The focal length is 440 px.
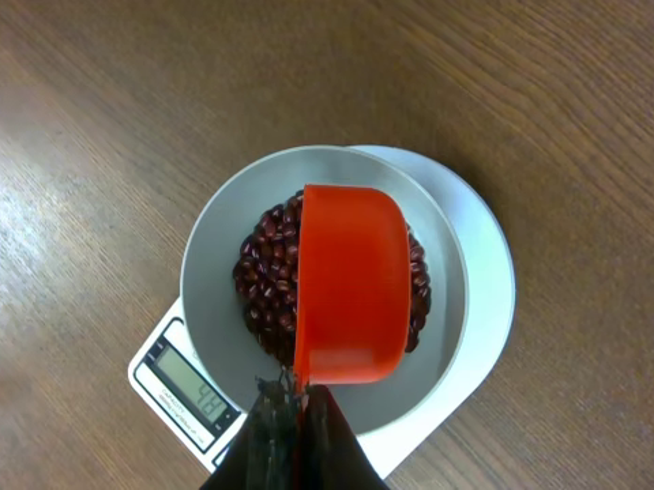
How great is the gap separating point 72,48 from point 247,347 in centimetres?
25.4

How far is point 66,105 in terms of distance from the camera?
0.996 ft

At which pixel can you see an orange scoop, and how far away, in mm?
(350, 278), 111 mm

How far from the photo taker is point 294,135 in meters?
0.271

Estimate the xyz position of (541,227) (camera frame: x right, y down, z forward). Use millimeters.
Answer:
(115, -9, 244)

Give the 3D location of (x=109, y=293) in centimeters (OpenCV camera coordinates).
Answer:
(-14.9, 3.3, 29.5)

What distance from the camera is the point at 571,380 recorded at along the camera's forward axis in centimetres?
24.0

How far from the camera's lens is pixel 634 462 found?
23.5 centimetres

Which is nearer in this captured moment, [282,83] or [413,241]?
[413,241]

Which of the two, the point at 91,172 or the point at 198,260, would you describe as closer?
the point at 198,260

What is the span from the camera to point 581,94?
24.2 cm

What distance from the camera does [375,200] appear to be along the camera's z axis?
0.127 meters

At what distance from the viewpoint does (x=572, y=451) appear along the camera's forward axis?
24.0 cm

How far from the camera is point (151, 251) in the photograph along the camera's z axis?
28.9 cm

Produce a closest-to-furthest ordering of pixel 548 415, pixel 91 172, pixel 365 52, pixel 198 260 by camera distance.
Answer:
pixel 198 260
pixel 548 415
pixel 365 52
pixel 91 172

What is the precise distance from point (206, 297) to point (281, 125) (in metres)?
0.123

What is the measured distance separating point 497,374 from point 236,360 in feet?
0.470

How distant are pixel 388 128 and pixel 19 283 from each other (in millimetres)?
282

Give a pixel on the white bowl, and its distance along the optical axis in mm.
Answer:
(211, 266), 207 mm
